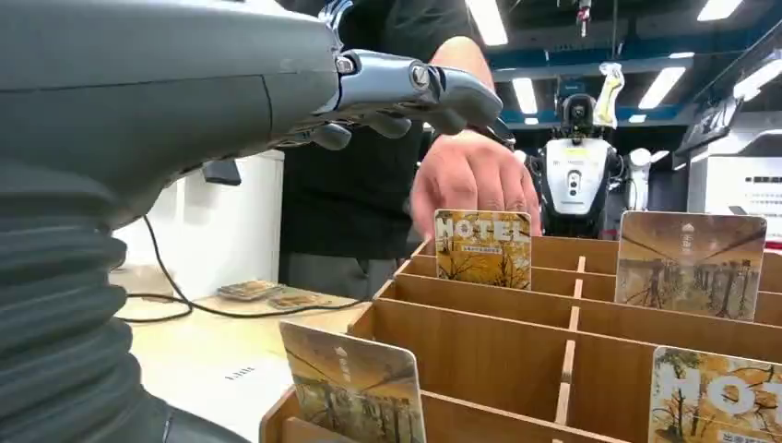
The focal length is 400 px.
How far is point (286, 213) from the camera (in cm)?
81.2
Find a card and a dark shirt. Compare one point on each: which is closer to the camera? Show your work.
Card: at (481, 237), depth ~ 22.5 cm
Dark shirt: at (346, 186), depth ~ 76.9 cm
Comparison: 22.5 < 76.9
Answer: card
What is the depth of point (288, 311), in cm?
57.1
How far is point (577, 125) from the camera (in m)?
2.080
